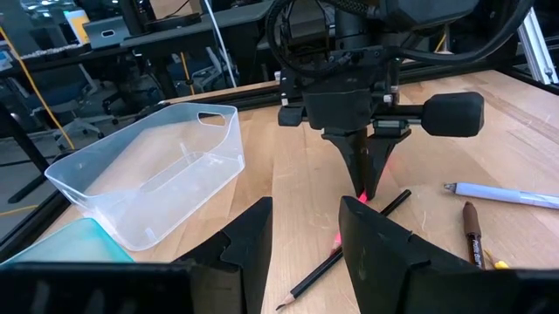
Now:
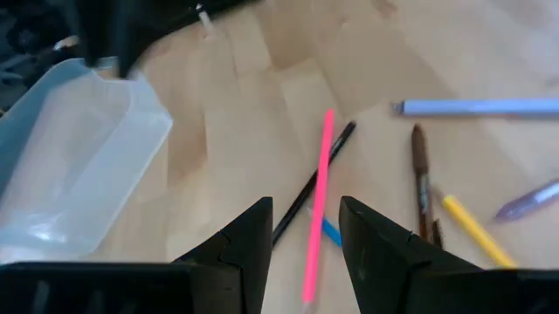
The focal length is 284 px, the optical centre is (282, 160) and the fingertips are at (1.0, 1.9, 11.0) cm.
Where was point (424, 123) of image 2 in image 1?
[475, 203]
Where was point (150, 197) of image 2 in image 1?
[211, 217]
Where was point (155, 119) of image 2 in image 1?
[234, 158]
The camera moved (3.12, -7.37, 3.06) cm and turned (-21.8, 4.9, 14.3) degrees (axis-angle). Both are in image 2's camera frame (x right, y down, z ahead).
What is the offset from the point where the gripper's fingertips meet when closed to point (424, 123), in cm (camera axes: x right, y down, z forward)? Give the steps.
Match in image 1: (475, 203)
Lens distortion: small
Corrected for the turn = (475, 203) rotated by (21.8, -4.9, -14.3) degrees = (440, 49)
Parallax in y = 49 − 123 = -74 px
Pixels from centre = 49 − 160 = -111 px
Depth = (focal length × move down − pixels from centre × move ahead) ÷ parallax = (284 × (-7.37) − (-111) × 3.06) ÷ (-74) = (-2093.08 − (-339.66)) ÷ (-74) = -1753.42 ÷ (-74) = 23.7 cm
Right of the camera ≈ 12.1 cm
Down from the camera ≈ -3.1 cm
Offset = (right, down, depth) − fingertips = (12.1, -3.1, 23.7) − (1.0, 1.9, 11.0) = (11.1, -5.0, 12.7) cm
Between the fingers? no
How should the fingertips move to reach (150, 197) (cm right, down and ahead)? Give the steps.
Match in image 1: (211, 217)
Lens distortion: small
Corrected for the turn = (211, 217) rotated by (21.8, -4.9, -14.3) degrees = (189, 128)
Parallax in y = 128 − 197 = -69 px
Pixels from centre = 128 − 160 = -32 px
Depth = (focal length × move down − pixels from centre × move ahead) ÷ parallax = (284 × (-7.37) − (-32) × 3.06) ÷ (-69) = (-2093.08 − (-97.92)) ÷ (-69) = -1995.16 ÷ (-69) = 28.9 cm
Right of the camera = (x − centre x) × depth ÷ focal length = (150 − 282) × 28.9 ÷ 284 = -13.4 cm
Down from the camera = (y − centre y) × depth ÷ focal length = (197 − 160) × 28.9 ÷ 284 = 3.8 cm
Offset = (right, down, depth) − fingertips = (-13.4, 3.8, 28.9) − (1.0, 1.9, 11.0) = (-14.4, 1.9, 17.9) cm
Between the fingers? no
